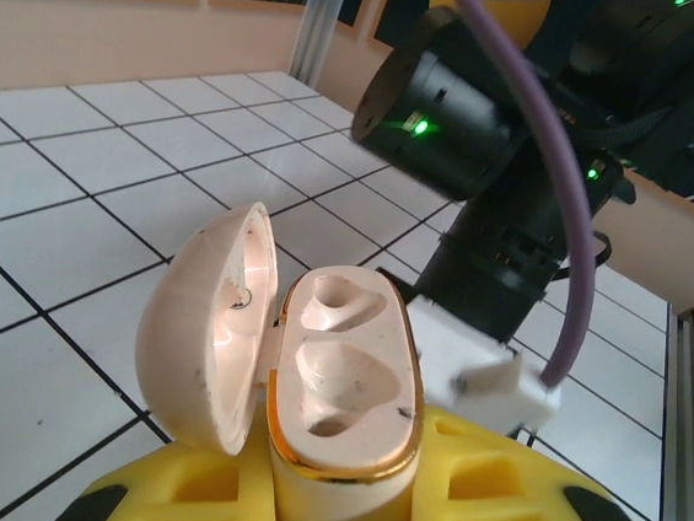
1. So how far away from us is the charging case near column 344, row 377 in this picture in cm? Reply in plain English.
I'd say 7.8 cm.
2. What's the distance from my viewpoint to the tiled floor near column 48, row 242 in cm? Reply in plain English.
I'd estimate 35.3 cm.
3. If I'm looking through this camera, how far away is the spot at pixel column 386, row 511 in cm? Reply in plain English.
The depth is 6.4 cm.
